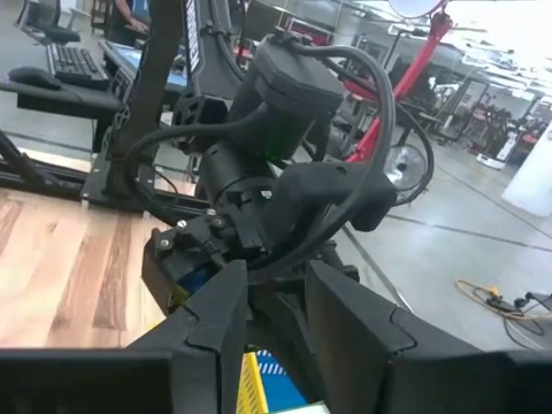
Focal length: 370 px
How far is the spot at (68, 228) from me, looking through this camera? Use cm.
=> 55.9 cm
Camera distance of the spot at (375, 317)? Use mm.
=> 73 mm
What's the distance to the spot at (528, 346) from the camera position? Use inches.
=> 106.0 in
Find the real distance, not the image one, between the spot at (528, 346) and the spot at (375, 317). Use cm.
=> 325.2 cm
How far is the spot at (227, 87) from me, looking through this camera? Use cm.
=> 33.0 cm
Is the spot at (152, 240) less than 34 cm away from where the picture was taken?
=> yep
